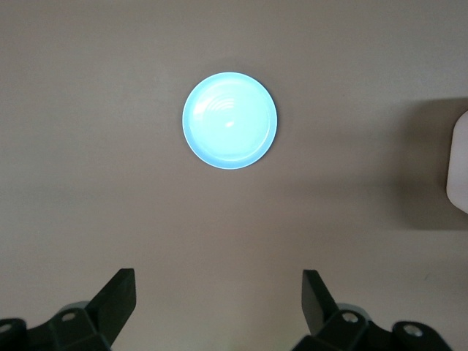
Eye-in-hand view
- how much further forward from the jaw tips to the light blue plate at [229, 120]
- 16.3 inches
